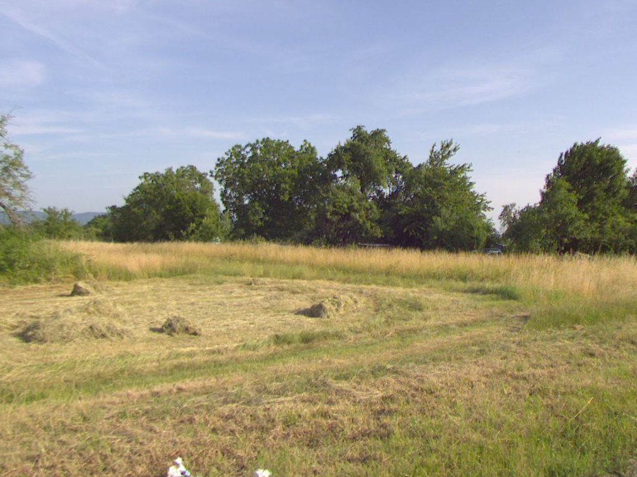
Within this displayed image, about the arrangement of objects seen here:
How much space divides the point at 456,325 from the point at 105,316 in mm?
7582

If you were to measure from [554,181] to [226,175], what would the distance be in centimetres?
3599

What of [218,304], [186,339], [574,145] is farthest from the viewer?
[574,145]

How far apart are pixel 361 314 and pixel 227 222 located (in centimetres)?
4299

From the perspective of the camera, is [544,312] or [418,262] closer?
[544,312]

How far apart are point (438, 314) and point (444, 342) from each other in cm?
363

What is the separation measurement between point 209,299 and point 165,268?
9.25 meters

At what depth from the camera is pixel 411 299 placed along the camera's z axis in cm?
1738

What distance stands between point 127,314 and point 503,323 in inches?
342

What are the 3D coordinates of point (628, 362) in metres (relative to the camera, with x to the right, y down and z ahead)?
(4.60, 1.78, 8.90)

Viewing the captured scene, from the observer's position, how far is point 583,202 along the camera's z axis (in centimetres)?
3944

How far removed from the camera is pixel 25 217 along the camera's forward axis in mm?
25215

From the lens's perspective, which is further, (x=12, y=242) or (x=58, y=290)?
(x=12, y=242)

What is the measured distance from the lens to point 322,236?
48057mm

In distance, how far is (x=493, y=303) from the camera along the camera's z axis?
1612cm

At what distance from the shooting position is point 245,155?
65.8 meters

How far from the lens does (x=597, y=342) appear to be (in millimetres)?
11644

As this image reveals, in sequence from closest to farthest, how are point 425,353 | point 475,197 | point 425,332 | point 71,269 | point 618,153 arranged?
point 425,353 < point 425,332 < point 71,269 < point 618,153 < point 475,197

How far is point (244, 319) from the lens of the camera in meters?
14.2

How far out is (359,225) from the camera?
4735 centimetres

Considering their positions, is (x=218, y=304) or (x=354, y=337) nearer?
(x=354, y=337)

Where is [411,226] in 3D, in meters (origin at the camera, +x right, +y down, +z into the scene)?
(7.41, -0.90, 48.39)

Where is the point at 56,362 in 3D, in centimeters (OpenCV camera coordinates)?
(-396, 181, 924)
